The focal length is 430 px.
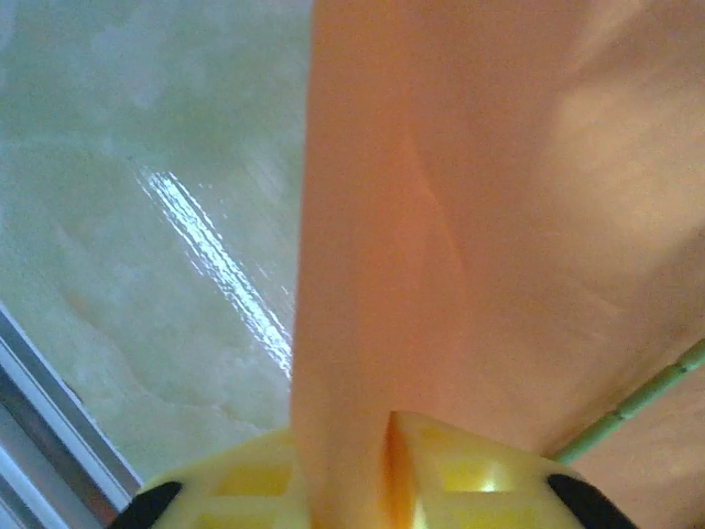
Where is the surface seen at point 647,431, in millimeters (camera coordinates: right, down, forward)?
(90, 51, 131)

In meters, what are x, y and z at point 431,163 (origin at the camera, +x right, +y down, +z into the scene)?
(0.022, -0.029, 0.124)

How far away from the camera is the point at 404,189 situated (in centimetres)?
12.7

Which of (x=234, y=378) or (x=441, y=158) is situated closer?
(x=441, y=158)

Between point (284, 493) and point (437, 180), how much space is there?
0.092 meters

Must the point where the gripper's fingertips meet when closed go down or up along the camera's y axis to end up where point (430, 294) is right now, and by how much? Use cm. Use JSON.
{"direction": "up", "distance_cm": 2.7}

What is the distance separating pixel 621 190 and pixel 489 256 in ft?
0.133

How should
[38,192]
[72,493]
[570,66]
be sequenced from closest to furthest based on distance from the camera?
[570,66] < [38,192] < [72,493]

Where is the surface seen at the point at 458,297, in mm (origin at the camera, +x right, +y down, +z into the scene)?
(31, 10, 130)

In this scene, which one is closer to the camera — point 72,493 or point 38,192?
point 38,192

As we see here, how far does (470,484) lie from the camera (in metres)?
0.072

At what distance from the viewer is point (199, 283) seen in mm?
144

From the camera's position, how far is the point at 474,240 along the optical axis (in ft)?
0.413

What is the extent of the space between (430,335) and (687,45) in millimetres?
105

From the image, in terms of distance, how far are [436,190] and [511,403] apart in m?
0.071

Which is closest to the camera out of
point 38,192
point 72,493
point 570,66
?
point 570,66

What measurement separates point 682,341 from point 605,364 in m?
0.022

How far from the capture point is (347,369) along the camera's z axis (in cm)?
14.0

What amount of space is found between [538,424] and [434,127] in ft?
0.320

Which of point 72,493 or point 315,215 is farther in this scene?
point 72,493

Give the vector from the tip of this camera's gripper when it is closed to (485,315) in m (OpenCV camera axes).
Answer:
(0.037, -0.021, 0.037)

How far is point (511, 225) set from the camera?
0.124 metres

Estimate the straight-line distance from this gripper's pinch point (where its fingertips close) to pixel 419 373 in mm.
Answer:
47

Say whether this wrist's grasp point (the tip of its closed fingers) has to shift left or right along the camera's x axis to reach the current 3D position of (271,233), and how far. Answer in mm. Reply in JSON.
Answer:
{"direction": "left", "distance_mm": 29}

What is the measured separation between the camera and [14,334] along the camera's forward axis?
0.160 m

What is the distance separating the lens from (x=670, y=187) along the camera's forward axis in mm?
119

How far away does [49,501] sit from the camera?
170 mm
